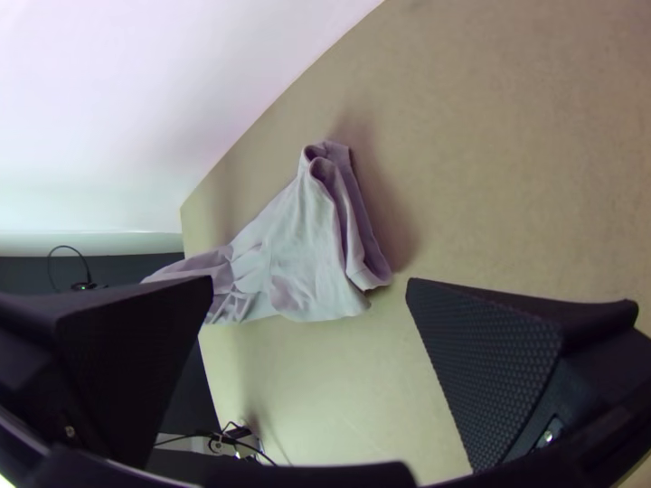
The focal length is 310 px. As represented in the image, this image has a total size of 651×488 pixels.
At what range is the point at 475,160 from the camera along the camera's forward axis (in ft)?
0.787

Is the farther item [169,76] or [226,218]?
[226,218]

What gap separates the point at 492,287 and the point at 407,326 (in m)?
0.103

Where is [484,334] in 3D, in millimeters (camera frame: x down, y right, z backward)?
(23, 38, -66)

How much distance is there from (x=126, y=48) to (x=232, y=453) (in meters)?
0.843

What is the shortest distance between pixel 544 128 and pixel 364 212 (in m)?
0.206

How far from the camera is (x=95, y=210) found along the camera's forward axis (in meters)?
0.794

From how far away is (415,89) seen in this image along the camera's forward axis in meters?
0.274

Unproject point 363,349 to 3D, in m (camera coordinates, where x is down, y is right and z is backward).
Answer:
(0.128, 0.047, -0.359)

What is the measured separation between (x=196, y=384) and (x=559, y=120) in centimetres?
208.6

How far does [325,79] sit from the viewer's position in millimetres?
370

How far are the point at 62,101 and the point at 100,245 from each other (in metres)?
1.158

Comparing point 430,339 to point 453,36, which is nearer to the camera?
point 430,339

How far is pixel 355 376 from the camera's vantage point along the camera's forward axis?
14.70 inches

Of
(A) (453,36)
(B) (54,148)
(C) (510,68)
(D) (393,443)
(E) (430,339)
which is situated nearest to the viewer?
(E) (430,339)

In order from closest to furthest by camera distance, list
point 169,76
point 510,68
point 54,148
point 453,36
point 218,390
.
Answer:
point 510,68 < point 453,36 < point 169,76 < point 54,148 < point 218,390

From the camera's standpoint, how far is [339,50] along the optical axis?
34.4 cm

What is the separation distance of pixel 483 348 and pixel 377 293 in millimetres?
276

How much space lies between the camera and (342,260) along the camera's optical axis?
0.324m

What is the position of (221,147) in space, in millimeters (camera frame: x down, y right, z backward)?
(-206, -225, -625)

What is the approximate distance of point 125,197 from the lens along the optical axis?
0.762m

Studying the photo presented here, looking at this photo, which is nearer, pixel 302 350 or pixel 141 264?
pixel 302 350

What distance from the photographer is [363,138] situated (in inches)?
13.20
